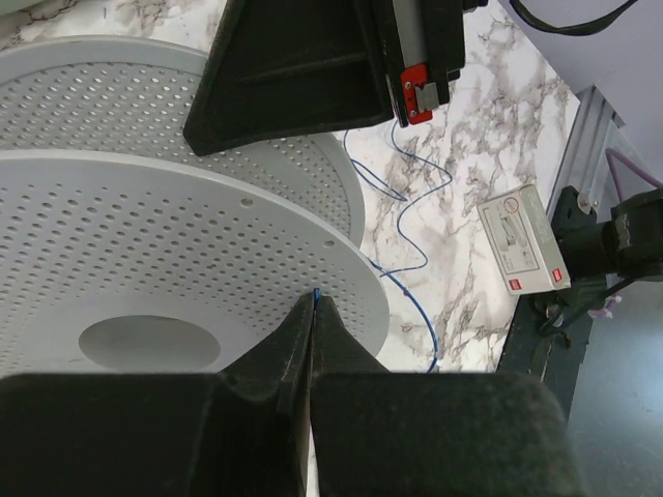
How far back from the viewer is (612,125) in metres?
0.657

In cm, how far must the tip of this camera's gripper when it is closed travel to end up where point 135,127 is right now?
9.8

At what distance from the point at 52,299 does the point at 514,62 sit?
2.013 ft

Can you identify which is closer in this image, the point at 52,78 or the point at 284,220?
the point at 284,220

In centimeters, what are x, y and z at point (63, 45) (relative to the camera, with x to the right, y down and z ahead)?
(-9.0, -6.9, 13.3)

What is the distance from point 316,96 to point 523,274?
0.373m

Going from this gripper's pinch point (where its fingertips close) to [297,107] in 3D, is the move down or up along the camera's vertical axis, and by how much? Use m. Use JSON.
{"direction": "up", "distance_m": 0.072}

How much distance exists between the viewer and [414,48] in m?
0.116

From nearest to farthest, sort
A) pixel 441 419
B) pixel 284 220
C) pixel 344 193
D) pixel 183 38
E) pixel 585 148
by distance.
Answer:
pixel 441 419 → pixel 284 220 → pixel 344 193 → pixel 183 38 → pixel 585 148

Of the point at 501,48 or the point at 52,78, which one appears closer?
the point at 52,78

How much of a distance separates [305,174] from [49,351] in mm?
122

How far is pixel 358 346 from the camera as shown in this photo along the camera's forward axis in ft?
0.315

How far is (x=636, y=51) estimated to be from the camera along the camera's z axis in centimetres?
57.1

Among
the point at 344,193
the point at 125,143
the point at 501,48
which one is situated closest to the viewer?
the point at 125,143

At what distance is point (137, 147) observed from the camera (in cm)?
16.3

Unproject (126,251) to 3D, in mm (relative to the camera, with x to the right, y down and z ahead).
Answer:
(-56, -1, 109)

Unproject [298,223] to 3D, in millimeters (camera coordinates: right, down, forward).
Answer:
(-10, -8, 110)

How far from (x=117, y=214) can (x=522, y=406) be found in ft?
0.321

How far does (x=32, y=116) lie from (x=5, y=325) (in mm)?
76

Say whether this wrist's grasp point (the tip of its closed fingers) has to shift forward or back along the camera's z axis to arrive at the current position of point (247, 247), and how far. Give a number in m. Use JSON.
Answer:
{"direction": "back", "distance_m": 0.033}

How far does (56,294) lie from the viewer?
0.119 m

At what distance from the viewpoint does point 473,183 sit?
0.468 metres

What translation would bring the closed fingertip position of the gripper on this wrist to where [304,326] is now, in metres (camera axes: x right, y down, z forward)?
(-0.002, 0.001, -0.039)

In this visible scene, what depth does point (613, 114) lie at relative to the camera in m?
0.655

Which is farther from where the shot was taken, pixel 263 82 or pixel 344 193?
pixel 344 193

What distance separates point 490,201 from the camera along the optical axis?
44.7cm

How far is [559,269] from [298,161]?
35.8 cm
